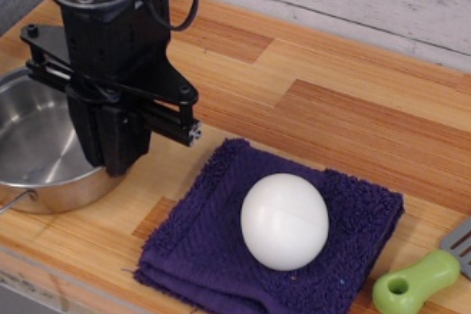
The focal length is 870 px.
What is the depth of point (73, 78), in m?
0.430
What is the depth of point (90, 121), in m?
0.436
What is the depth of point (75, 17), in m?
0.392
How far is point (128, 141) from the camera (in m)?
0.426
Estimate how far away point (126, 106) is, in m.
0.415
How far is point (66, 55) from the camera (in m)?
0.420
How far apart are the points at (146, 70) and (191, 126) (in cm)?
3.4
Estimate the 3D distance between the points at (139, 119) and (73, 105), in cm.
3.5
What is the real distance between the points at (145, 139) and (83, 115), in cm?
3.9
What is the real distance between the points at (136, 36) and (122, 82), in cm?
2.3
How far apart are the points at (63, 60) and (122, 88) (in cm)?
3.5
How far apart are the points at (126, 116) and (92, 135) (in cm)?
3.4
